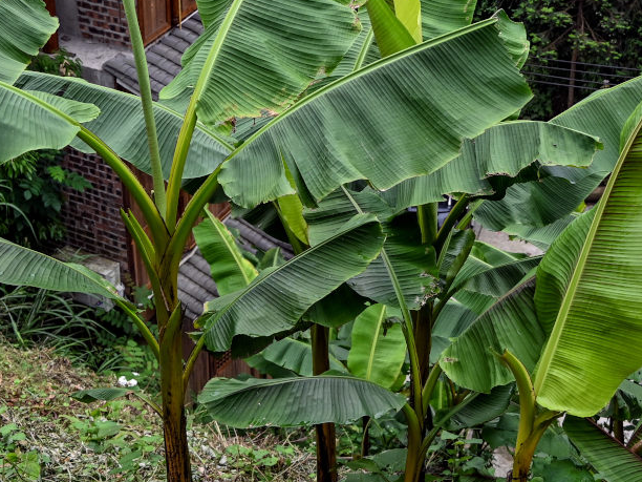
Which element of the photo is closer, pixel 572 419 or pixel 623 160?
pixel 623 160

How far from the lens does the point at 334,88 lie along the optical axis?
13.3 feet

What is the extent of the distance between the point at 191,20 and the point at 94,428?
23.5 ft

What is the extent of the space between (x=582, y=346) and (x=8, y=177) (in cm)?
755

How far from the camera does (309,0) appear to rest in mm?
4115

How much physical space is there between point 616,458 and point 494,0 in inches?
635

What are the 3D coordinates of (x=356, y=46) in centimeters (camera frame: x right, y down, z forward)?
(17, -95, 492)

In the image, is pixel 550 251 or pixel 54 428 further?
pixel 54 428

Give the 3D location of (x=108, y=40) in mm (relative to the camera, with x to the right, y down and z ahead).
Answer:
(-2381, -2254, 11036)

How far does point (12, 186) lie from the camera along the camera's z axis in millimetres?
10400

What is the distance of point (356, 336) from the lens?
5.29 metres

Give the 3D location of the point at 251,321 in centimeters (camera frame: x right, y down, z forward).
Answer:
(-28, 32, 398)

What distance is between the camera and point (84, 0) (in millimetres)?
10895

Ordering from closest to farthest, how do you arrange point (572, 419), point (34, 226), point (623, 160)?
point (623, 160)
point (572, 419)
point (34, 226)

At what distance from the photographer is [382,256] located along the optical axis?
15.1 ft

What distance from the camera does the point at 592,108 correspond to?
199 inches

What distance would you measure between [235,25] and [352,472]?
314 centimetres

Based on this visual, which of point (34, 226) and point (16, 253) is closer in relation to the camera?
point (16, 253)

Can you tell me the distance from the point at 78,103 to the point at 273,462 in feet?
10.4

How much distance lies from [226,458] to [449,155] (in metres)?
3.20

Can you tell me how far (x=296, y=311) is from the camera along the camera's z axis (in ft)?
13.1

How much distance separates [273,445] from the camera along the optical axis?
708 centimetres

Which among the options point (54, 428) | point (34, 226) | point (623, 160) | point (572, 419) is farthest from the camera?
point (34, 226)
